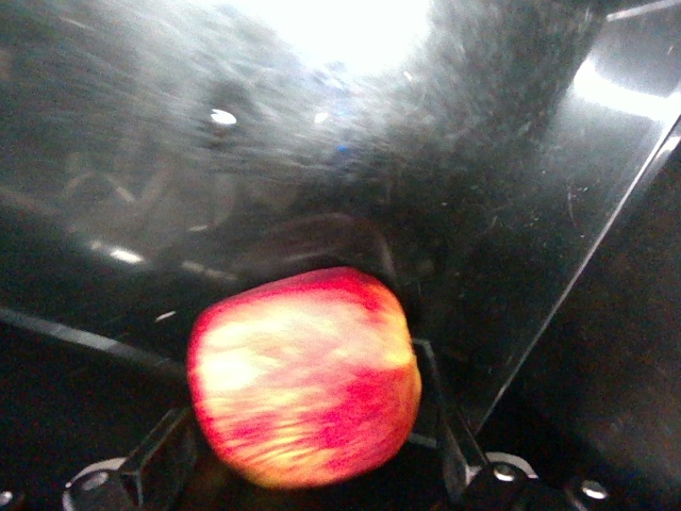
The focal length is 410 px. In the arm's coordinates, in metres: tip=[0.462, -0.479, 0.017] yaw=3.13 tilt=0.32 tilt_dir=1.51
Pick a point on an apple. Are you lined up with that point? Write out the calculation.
Apple: pixel (303, 375)
Spot straight below the gripper: (317, 416)
Offset right in the image ≈ 0.000 m
Offset up in the image ≈ 0.043 m
Image right, in the arm's axes = (cos(yaw), sin(yaw)) = (cos(3.13), sin(3.13)) = (-1.000, 0.012)
Image up, in the arm's axes = (-sin(yaw), cos(yaw)) = (-0.012, -1.000)
Move = offset right × image right + offset up × image up = 0.000 × (-1.000, 0.012) + 0.043 × (-0.012, -1.000) = (-0.001, -0.043) m
New position = tip + move = (0.462, -0.479) + (-0.001, -0.043) = (0.461, -0.522) m
Length of the move = √((-0.001)² + (-0.043)²) = 0.043 m
Lined up (within 0.02 m)? 0.043 ≥ 0.02, so no
